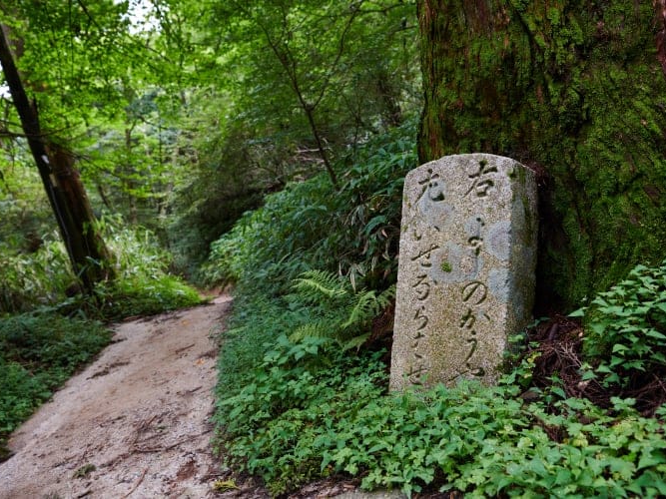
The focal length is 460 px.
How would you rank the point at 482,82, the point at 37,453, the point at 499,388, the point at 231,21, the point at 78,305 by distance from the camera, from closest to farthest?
the point at 499,388 → the point at 482,82 → the point at 37,453 → the point at 231,21 → the point at 78,305

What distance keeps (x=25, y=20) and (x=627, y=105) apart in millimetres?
9225

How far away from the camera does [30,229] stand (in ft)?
44.6

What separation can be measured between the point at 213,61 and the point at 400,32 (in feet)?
10.9

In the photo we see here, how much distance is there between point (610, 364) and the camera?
6.48 ft

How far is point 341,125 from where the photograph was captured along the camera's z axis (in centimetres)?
701

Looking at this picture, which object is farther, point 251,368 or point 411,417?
point 251,368

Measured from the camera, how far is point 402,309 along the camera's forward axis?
9.38 ft

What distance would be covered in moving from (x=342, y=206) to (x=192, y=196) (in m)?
7.26

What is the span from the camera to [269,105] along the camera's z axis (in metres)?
5.94

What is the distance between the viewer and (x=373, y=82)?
6107 millimetres

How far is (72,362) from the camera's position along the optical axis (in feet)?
18.3

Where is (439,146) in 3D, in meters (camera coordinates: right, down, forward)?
(0.75, -0.73, 3.24)

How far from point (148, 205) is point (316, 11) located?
12.7 m

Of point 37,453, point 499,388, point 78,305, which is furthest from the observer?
point 78,305

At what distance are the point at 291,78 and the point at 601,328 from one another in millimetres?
4699

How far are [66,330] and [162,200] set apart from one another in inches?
456

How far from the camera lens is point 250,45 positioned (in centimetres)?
607

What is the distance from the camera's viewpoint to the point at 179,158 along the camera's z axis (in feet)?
40.3

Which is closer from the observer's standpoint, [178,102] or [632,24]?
[632,24]

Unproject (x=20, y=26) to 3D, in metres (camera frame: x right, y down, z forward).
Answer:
(-4.82, -3.44, 7.23)

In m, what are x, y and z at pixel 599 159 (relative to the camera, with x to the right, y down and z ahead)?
(1.45, -0.49, 2.49)
